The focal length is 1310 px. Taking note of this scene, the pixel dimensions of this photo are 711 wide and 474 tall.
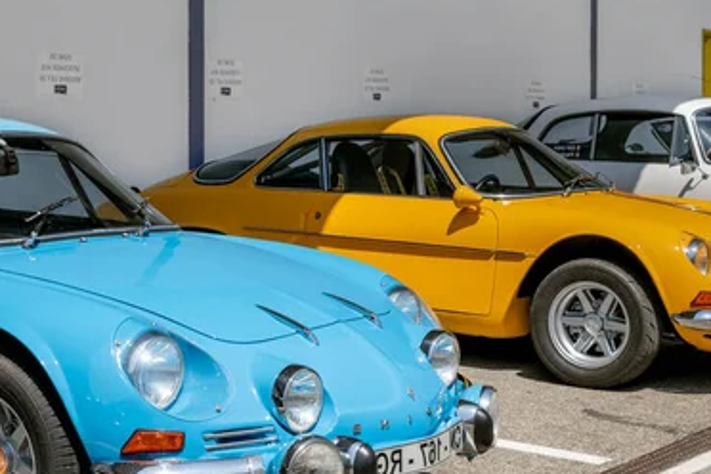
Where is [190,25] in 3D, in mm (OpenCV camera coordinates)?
(-1218, -1556, 9684)

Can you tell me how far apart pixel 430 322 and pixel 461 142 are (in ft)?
9.34

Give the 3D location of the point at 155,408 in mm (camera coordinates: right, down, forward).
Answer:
(-547, 468, 3575)

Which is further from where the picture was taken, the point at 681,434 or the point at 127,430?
the point at 681,434

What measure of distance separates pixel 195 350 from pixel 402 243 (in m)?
3.52

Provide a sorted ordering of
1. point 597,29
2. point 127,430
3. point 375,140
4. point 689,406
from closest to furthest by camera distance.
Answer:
1. point 127,430
2. point 689,406
3. point 375,140
4. point 597,29

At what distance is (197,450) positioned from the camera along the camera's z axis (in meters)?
3.57

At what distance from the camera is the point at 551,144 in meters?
10.0

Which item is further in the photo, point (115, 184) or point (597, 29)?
point (597, 29)

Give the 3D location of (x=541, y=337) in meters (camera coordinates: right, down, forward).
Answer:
(0.96, 0.52, 6.79)

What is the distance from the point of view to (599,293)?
674 centimetres

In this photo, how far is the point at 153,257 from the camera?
14.7 ft

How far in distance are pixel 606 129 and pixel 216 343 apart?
653 centimetres

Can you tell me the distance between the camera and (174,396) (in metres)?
3.63

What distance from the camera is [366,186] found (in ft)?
24.4

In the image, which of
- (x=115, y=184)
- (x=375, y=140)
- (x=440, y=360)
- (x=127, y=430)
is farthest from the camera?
(x=375, y=140)

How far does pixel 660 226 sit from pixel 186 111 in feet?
13.9

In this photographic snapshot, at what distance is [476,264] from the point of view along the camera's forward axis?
6969mm

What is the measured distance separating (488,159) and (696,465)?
262 cm

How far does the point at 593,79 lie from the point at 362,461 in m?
11.4

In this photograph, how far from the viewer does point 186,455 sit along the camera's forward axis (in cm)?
357

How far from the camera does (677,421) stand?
599 cm

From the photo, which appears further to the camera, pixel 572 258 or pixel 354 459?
pixel 572 258
